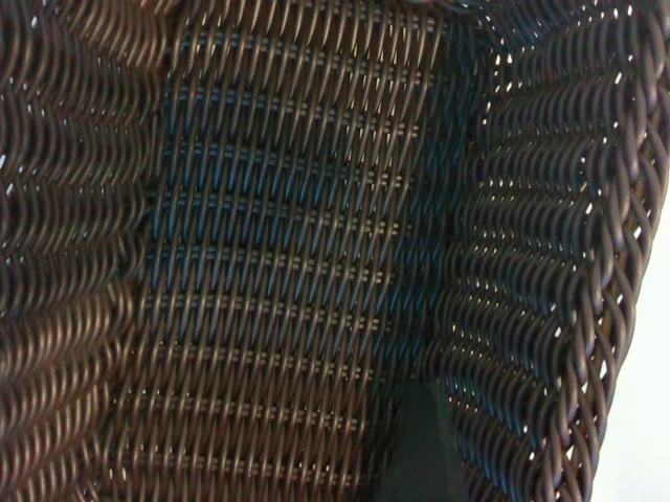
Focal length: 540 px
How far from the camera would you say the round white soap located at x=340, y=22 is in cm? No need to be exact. Round white soap not visible
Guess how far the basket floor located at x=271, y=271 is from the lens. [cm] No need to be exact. 24
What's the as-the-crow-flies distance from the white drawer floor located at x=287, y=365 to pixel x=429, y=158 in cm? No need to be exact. Not in this picture
